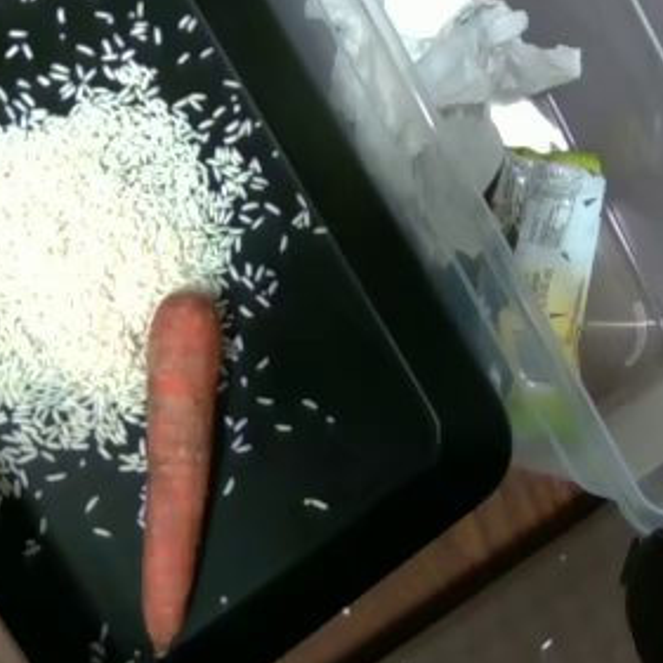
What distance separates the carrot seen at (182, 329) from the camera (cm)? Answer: Approx. 27.4cm
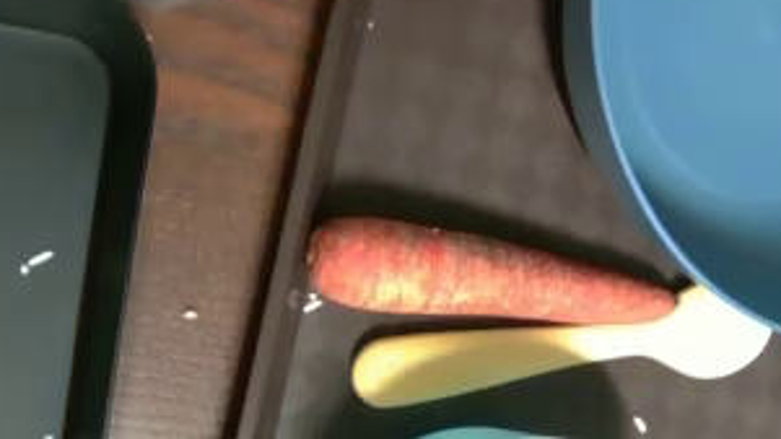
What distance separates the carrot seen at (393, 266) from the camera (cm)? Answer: Approx. 24.0cm
